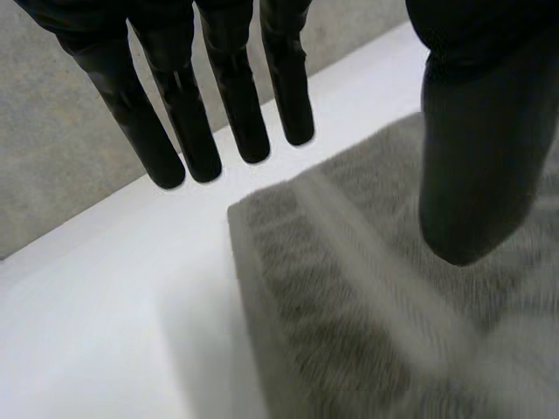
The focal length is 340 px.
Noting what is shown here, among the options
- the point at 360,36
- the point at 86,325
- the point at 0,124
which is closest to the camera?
the point at 86,325

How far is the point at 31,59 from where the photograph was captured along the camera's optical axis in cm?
51.6

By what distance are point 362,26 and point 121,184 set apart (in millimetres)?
632

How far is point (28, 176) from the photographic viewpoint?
21.92 inches

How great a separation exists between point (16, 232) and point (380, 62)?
717 millimetres

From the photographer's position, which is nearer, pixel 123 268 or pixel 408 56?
pixel 123 268

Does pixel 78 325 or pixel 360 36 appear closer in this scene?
pixel 78 325

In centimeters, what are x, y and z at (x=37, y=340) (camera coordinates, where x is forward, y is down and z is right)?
(35.3, 13.4, -25.2)

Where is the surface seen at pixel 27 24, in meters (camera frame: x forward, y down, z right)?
(0.502, -0.278, -0.373)

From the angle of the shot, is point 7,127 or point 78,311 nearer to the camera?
point 78,311

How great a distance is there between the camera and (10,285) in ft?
1.582

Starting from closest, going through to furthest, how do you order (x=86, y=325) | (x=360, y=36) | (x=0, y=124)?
(x=86, y=325) < (x=0, y=124) < (x=360, y=36)

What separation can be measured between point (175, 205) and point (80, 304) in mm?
170

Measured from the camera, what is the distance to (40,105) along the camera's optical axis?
53.7 centimetres

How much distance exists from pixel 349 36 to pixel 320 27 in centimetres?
8.2

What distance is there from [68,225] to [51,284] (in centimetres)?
17.2

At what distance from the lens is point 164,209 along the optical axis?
1.587 feet

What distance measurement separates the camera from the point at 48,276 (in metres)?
0.458

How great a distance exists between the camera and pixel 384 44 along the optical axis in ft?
2.432

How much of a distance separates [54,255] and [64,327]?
0.195 metres

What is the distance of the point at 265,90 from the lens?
71.6 cm

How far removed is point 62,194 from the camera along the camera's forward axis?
0.588 metres

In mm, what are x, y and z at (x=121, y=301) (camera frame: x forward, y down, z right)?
(351, 92, -163)
